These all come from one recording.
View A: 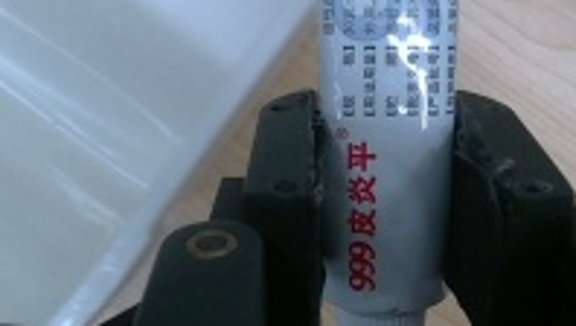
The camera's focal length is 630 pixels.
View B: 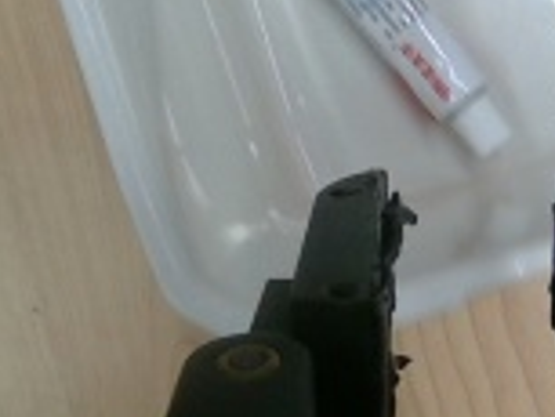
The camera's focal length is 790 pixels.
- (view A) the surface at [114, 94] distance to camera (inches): 11.1
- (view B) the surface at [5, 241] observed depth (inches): 11.4
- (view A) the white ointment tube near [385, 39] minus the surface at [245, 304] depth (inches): 0.9
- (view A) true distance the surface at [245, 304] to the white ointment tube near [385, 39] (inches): 1.6
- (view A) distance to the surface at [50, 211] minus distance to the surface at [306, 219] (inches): 8.6
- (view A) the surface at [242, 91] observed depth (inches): 10.8
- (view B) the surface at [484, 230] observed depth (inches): 10.2
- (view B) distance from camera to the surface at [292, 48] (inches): 10.5
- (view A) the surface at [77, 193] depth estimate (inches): 11.5
